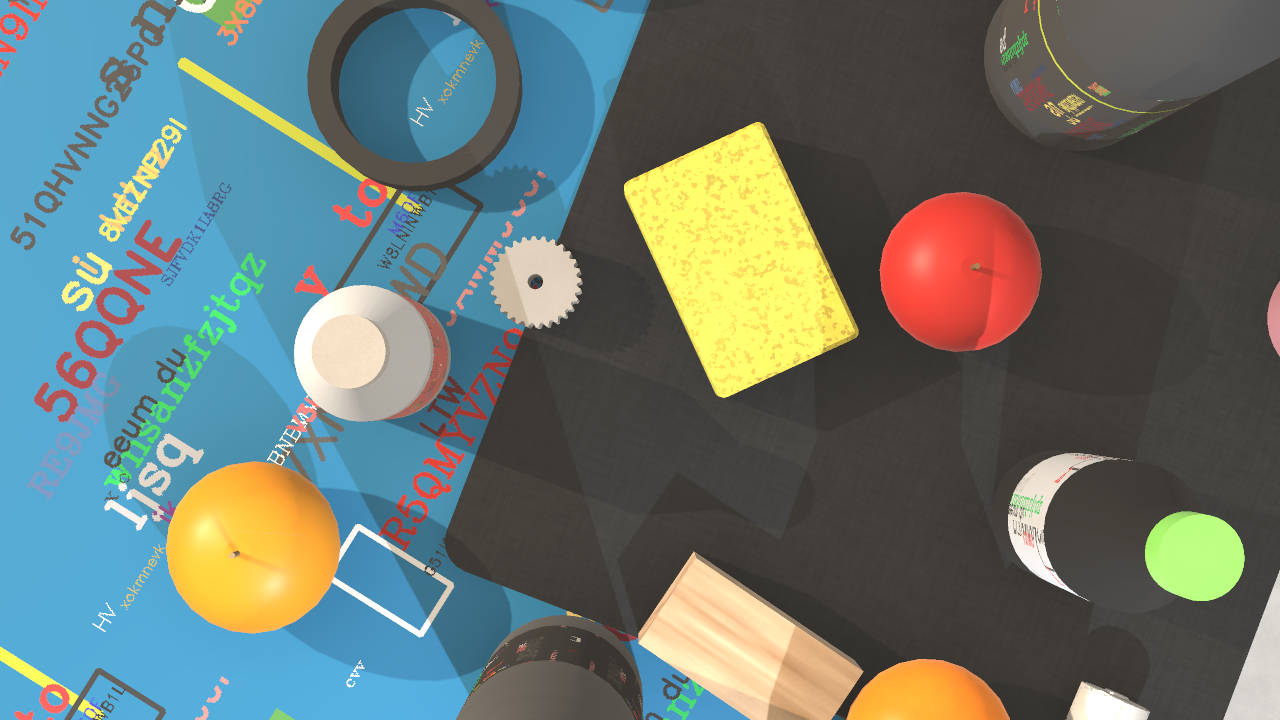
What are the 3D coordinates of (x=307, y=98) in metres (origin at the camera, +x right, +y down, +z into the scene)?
(-0.157, -0.123, 0.895)

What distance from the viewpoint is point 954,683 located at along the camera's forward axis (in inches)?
32.80

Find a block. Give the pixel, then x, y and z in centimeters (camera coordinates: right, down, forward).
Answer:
(746, 648), at (4.8, 12.9, 85.3)

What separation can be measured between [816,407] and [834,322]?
0.170 ft

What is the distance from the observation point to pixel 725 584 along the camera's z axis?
2.798 ft

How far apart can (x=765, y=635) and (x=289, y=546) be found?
215 millimetres

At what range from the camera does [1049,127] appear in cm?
85.4

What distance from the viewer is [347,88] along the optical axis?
0.895 m

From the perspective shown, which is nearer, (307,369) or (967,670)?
(307,369)

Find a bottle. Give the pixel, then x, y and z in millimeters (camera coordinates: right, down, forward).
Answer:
(371, 354), at (-108, -2, 768)

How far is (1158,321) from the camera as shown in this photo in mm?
891

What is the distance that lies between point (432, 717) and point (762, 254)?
0.266 metres

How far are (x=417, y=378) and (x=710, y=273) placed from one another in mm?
145

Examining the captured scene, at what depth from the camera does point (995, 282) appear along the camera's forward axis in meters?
0.826

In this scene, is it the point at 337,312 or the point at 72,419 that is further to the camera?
the point at 72,419

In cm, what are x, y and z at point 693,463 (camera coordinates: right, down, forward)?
(2.5, 4.8, 89.0)

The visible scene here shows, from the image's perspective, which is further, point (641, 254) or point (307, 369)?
point (641, 254)

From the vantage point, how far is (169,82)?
895 millimetres

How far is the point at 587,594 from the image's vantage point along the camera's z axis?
88.9cm
